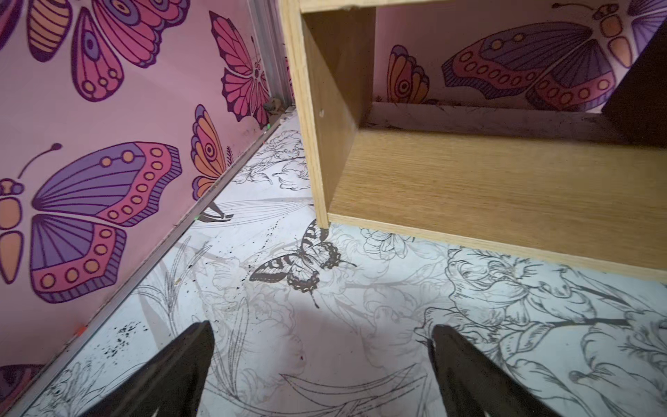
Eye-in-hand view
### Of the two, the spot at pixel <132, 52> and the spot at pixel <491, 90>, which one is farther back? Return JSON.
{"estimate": "spot at pixel <491, 90>"}

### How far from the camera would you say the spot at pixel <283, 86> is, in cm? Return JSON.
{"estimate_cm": 46.7}

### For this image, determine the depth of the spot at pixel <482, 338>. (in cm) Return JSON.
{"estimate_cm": 15.2}

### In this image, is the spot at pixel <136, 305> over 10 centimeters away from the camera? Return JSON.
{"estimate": true}

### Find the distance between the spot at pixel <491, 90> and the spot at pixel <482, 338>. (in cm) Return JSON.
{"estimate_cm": 37.3}

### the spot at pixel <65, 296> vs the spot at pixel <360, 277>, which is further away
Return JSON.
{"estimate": "spot at pixel <65, 296>"}

